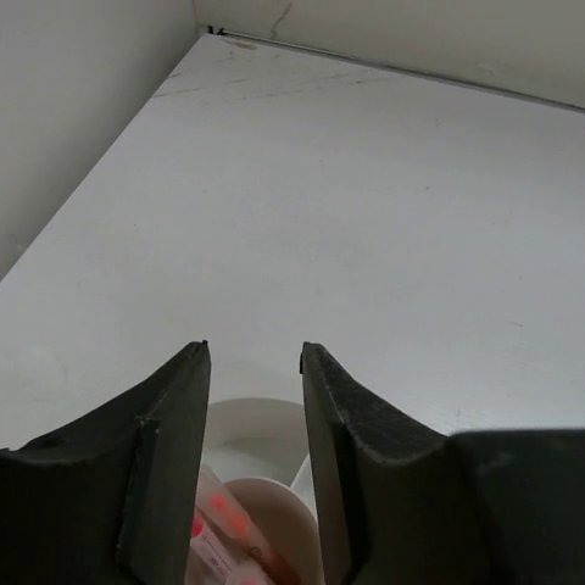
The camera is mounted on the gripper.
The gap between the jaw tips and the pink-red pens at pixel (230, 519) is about 3.2 inches.
